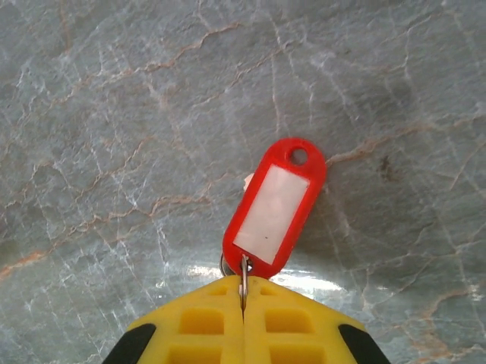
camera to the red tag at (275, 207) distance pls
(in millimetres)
94 millimetres
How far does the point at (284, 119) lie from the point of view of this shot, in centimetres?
10.2 centimetres
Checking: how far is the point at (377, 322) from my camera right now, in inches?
4.1 inches
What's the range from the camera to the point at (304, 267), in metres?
0.109 metres
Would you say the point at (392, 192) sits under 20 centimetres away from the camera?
yes
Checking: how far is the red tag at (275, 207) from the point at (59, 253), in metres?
0.128 metres
